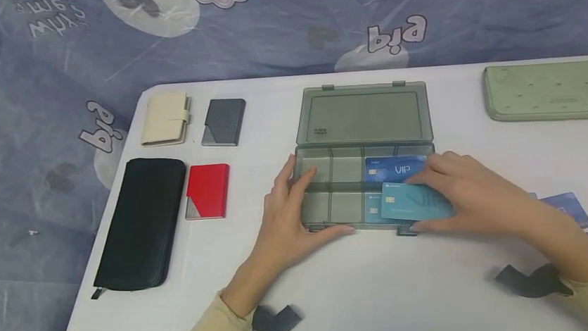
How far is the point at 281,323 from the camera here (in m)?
0.40

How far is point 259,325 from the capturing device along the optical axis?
395mm

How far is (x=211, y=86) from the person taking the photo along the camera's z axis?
0.65 meters

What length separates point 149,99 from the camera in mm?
653

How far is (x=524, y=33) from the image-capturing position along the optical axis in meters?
0.55

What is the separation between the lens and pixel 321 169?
1.681ft

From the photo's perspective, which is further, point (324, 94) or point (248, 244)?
point (324, 94)

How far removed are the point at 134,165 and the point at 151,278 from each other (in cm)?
21.6

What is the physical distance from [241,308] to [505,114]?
46.0 centimetres

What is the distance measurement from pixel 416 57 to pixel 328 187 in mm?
324

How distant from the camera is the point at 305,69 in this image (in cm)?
62.2

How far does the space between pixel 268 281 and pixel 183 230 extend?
179mm

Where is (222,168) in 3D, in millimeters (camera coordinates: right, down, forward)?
(-114, 7, 542)

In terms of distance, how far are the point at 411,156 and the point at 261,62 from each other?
31.9 cm

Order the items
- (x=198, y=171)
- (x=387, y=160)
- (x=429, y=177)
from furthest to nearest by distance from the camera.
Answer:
(x=198, y=171) > (x=387, y=160) > (x=429, y=177)

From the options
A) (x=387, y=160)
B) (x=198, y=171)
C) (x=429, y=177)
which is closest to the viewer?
(x=429, y=177)

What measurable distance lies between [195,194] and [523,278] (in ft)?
1.49

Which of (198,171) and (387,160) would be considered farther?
(198,171)

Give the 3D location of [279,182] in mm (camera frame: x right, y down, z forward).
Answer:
(-20, 26, 458)

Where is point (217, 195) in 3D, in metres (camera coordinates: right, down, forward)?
(-0.118, 0.051, 0.523)

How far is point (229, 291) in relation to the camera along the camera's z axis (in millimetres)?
407

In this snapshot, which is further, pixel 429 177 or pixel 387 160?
pixel 387 160

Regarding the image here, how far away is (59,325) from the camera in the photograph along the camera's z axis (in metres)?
0.49
